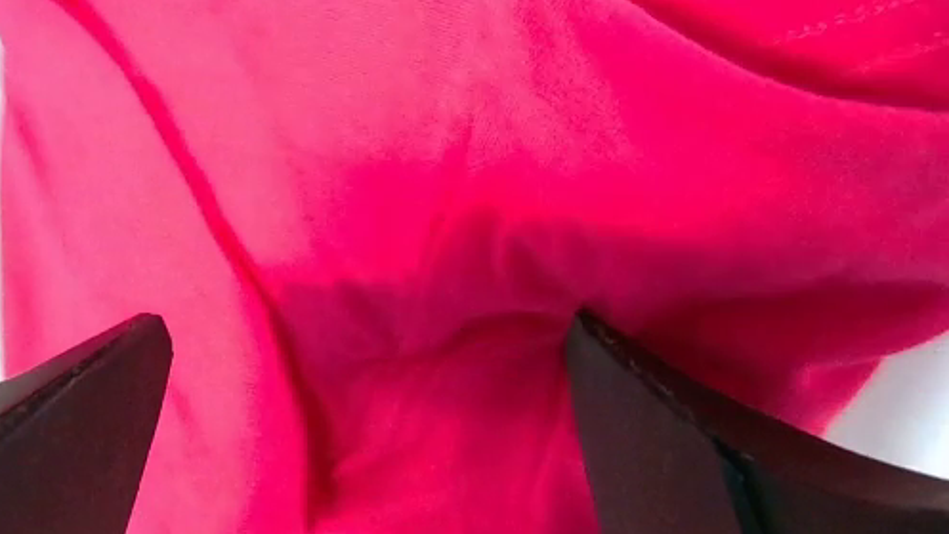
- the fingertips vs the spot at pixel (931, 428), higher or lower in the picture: Higher.
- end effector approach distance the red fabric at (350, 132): 3.3 centimetres.
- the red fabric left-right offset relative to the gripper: 0.4 centimetres to the left.
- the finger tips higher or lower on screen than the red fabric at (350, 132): Lower.
